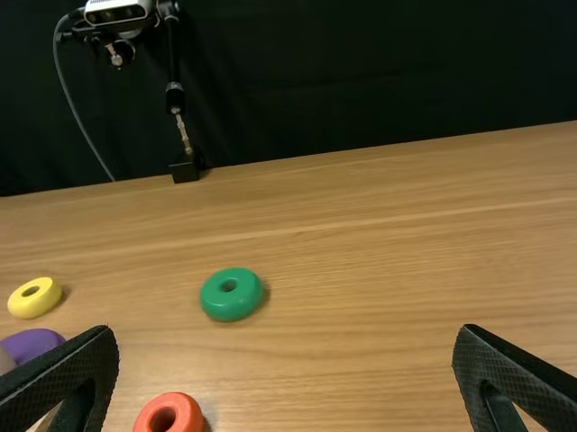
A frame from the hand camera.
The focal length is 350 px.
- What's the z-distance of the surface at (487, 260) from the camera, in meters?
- I'd say 0.324 meters.
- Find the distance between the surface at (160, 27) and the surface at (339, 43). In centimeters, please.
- Close to 31.6 centimeters.
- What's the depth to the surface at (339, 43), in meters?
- Maybe 0.612 meters.
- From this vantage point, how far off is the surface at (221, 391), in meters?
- Its depth is about 0.255 meters.
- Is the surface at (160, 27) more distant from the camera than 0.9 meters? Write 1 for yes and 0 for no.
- 0
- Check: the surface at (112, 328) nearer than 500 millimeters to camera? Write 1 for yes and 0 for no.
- 1
